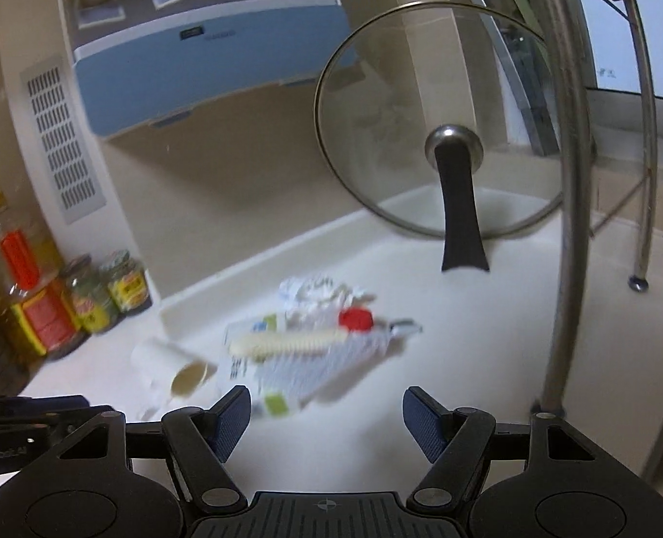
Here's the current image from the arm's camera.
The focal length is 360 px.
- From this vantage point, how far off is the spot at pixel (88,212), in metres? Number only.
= 0.510
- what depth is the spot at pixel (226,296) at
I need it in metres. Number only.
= 0.433
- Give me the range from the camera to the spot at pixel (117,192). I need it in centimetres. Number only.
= 34.5
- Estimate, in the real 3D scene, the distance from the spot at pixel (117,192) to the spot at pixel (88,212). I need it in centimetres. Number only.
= 24.0
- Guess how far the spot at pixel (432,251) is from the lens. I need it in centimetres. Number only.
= 48.7
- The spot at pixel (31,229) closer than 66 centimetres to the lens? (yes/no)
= Yes
